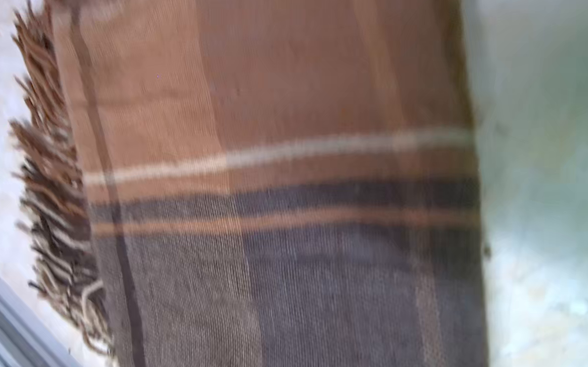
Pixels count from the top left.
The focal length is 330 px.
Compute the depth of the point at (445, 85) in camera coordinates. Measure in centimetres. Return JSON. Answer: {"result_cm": 15.6}
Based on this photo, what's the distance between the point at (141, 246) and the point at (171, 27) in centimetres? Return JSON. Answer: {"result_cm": 11.7}
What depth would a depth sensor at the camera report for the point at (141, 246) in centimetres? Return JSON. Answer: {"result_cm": 19.0}
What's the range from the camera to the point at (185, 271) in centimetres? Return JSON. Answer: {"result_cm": 18.3}
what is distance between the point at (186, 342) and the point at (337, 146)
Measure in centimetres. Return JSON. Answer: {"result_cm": 13.6}
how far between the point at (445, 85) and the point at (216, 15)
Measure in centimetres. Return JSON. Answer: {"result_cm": 11.2}
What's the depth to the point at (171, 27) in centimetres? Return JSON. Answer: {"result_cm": 18.3}
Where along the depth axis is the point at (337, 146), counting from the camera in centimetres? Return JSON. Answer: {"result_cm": 16.3}
